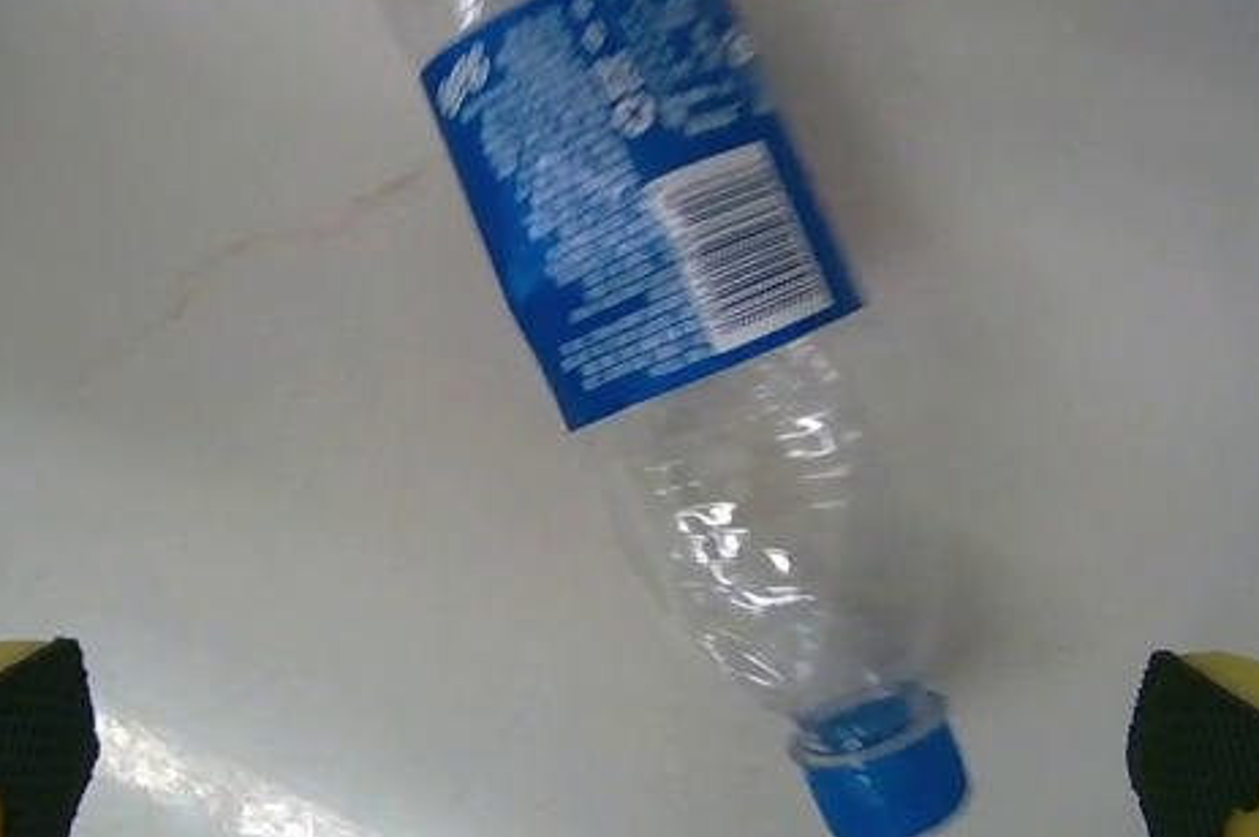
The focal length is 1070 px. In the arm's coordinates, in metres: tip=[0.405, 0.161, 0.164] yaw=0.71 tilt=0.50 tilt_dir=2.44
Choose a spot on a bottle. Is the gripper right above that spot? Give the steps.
Bottle: pixel (656, 207)
Where the gripper would land: (658, 511)
Error right in the image ≈ -0.001 m
Error up in the image ≈ 0.055 m
Image right, in the arm's axes = (cos(yaw), sin(yaw)) = (cos(0.71), sin(0.71)) = (0.758, 0.652)
Image up, in the arm's axes = (-sin(yaw), cos(yaw)) = (-0.652, 0.758)
Move = error right × image right + error up × image up = -0.001 × (0.758, 0.652) + 0.055 × (-0.652, 0.758) = (-0.037, 0.041) m
Target = tip + move = (0.405, 0.161) + (-0.037, 0.041) = (0.368, 0.202) m
Distance to move = √((-0.037)² + 0.041²) = 0.055 m
Lined up (within 0.02 m)? 0.055 ≥ 0.02, so no
